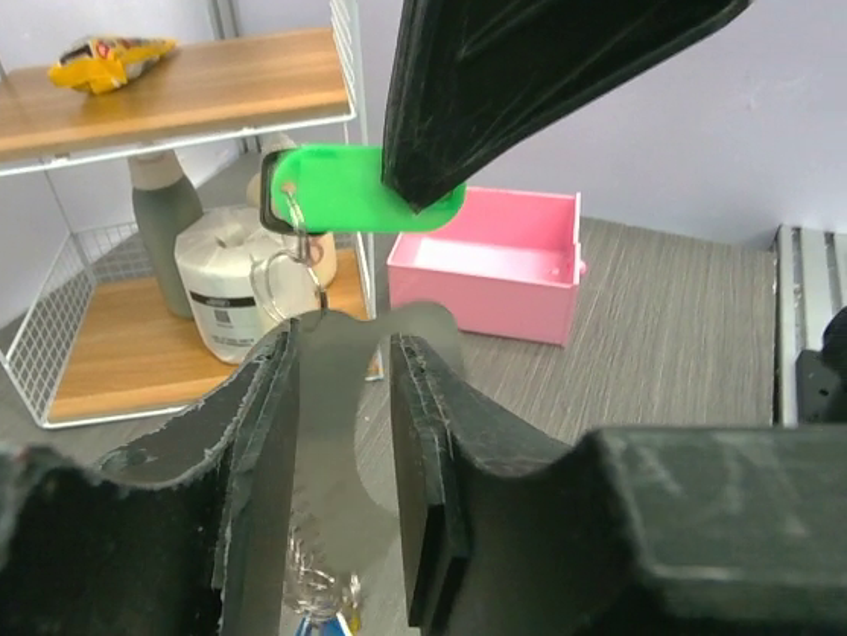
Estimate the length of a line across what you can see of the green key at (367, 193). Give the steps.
Physical size ≈ 2.1 cm
Edges: (366, 232), (369, 146)
Apparent size = √((369 - 366)² + (232 - 146)²) = 86 px
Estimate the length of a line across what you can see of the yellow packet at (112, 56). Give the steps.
Physical size ≈ 3.7 cm
Edges: (112, 37), (112, 90)
Apparent size = 90 - 37 = 53 px
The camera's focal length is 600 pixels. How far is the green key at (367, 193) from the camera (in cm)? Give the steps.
Distance from the camera = focal length · physical size / apparent size = 600 · 2.1 / 86 = 14.7 cm
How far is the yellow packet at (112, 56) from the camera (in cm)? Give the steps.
Distance from the camera = focal length · physical size / apparent size = 600 · 3.7 / 53 = 41.9 cm
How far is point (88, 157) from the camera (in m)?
0.384
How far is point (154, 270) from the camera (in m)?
0.570
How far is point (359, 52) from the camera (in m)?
0.367
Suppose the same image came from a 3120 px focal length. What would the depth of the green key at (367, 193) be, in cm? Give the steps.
Distance from the camera = focal length · physical size / apparent size = 3120 · 2.1 / 86 = 76.2 cm
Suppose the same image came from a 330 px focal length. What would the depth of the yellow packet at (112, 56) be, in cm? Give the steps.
Distance from the camera = focal length · physical size / apparent size = 330 · 3.7 / 53 = 23.0 cm
